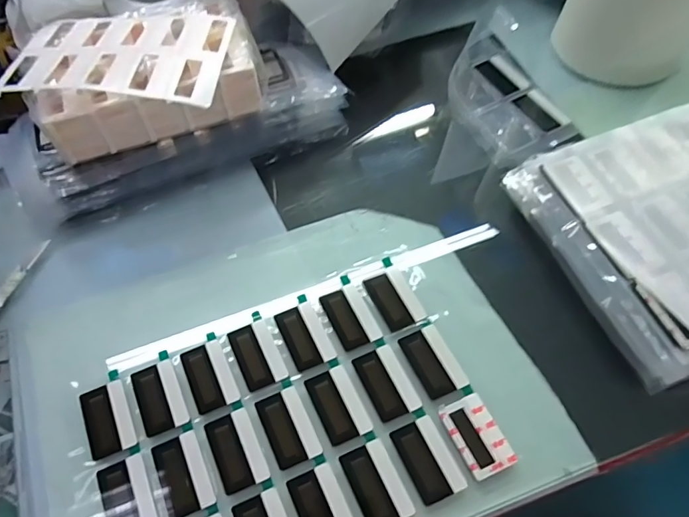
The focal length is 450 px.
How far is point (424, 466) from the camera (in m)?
0.320
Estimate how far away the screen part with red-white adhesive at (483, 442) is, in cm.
32.7
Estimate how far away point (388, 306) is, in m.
0.375
